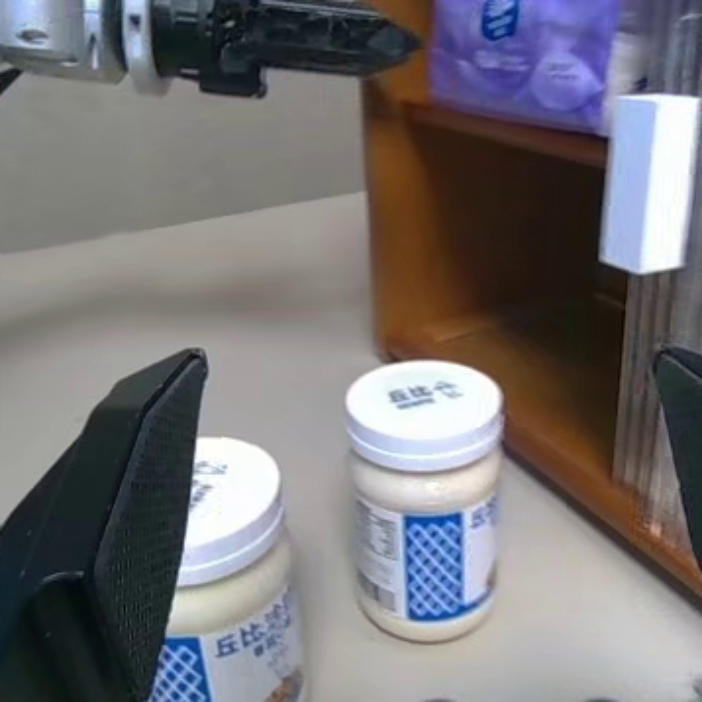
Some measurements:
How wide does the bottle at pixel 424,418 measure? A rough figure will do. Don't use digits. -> five centimetres
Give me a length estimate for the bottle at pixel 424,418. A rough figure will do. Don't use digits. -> ten centimetres
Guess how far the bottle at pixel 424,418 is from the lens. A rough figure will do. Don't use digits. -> twenty-six centimetres
